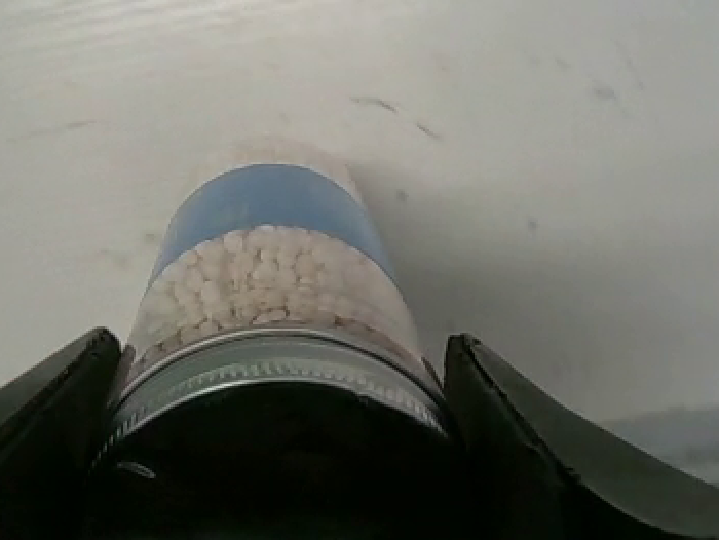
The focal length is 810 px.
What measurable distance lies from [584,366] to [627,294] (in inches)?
1.30

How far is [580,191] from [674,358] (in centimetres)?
7.7

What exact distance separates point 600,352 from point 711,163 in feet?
0.271

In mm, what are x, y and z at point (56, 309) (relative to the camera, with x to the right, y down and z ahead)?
(-125, 16, 325)

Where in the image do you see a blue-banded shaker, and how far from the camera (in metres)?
[272,267], 0.129 metres

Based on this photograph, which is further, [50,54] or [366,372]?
[50,54]

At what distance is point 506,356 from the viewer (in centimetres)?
32.4

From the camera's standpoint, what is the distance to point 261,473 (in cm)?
9.9

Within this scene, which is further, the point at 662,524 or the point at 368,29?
the point at 368,29

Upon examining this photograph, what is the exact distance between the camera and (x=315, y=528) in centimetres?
10.1

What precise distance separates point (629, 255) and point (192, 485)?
0.250 metres

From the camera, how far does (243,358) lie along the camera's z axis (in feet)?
0.334

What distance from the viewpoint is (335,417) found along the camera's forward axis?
0.098m

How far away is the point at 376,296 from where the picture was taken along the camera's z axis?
13.3 cm

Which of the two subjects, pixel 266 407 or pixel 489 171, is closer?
pixel 266 407

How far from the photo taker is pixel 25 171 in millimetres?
312

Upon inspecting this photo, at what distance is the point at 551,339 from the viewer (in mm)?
322

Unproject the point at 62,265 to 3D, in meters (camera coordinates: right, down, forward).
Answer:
(-0.121, -0.002, 0.321)
